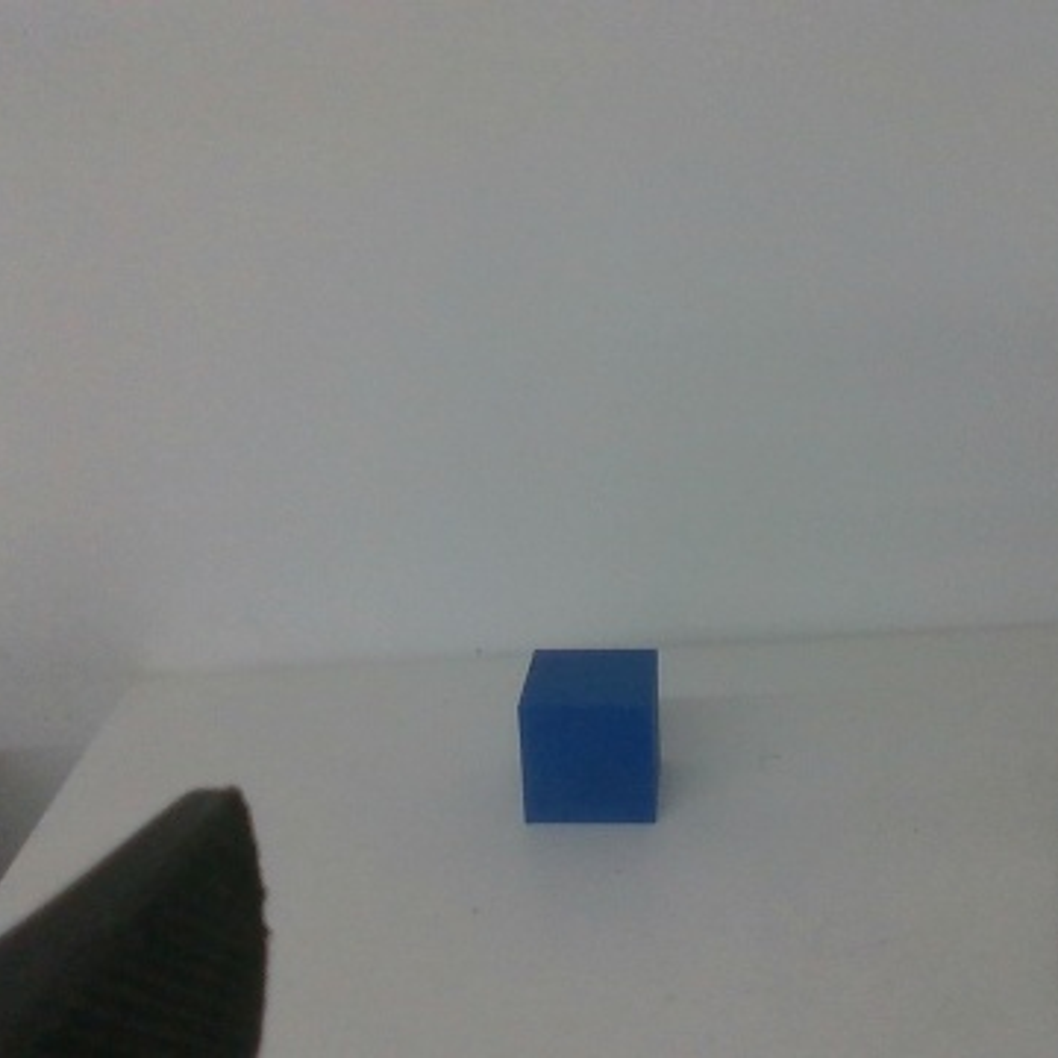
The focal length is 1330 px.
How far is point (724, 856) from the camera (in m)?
0.497
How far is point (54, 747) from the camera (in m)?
0.680
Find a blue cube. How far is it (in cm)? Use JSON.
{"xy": [592, 733], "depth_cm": 50.1}
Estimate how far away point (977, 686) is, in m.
0.620
